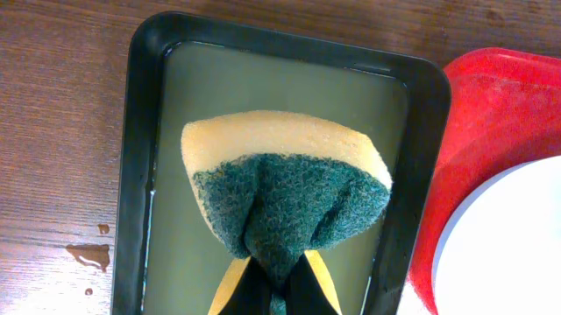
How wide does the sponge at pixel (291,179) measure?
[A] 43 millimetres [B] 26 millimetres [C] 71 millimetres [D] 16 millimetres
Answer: A
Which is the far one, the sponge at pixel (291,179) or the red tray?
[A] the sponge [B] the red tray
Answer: B
